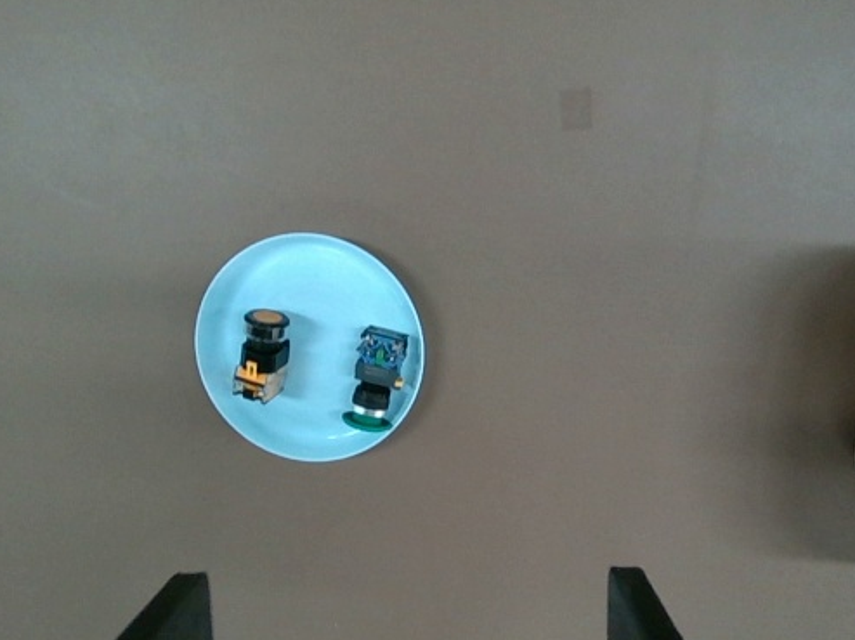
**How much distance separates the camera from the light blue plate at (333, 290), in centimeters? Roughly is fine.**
54 cm

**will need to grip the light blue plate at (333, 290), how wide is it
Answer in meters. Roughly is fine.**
0.18 m

